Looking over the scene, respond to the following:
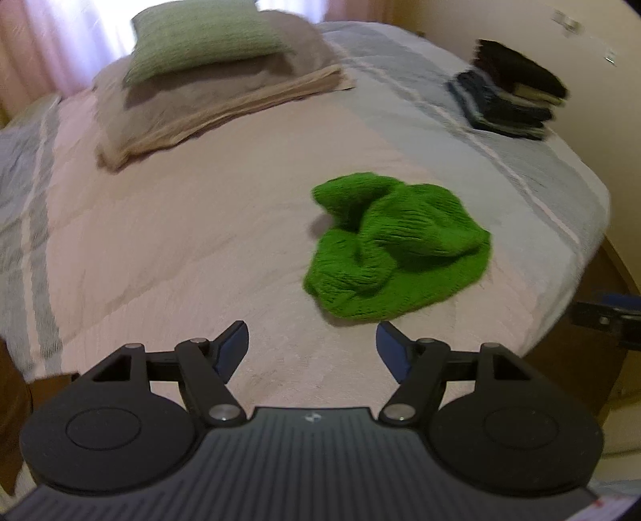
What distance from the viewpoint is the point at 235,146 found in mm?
661

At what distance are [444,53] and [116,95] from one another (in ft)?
4.537

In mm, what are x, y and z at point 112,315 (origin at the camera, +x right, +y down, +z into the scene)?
(-363, 94, 440)

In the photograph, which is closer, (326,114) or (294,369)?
(294,369)

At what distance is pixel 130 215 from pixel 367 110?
0.669 meters

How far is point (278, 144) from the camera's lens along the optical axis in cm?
67.1

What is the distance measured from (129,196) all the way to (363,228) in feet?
1.715

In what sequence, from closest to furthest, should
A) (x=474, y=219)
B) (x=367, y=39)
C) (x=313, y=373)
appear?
(x=313, y=373)
(x=474, y=219)
(x=367, y=39)

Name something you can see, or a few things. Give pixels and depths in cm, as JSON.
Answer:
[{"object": "bed", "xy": [168, 241], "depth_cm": 52.2}, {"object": "crumpled green knitted garment", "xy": [397, 249], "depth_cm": 43.4}]

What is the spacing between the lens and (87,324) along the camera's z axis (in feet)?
1.402

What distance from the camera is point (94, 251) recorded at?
505 millimetres

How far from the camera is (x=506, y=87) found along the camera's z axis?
0.653 metres

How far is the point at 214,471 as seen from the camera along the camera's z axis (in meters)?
0.044

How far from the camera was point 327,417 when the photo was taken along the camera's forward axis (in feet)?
0.204

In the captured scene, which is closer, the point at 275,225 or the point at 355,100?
the point at 275,225

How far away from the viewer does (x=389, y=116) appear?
0.761m

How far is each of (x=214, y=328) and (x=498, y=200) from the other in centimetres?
67.4

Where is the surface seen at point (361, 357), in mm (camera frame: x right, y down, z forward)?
(67, 144, 437)
